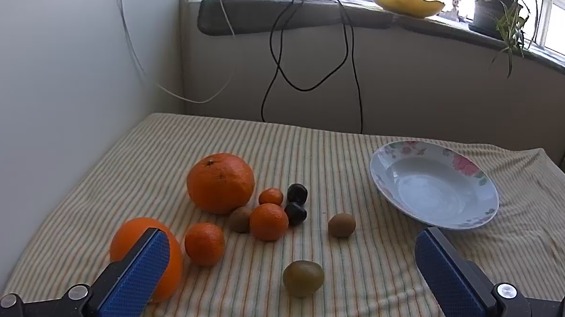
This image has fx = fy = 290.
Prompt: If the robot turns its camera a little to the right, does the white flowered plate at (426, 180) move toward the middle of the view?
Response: Yes

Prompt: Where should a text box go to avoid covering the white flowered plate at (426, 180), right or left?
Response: Left

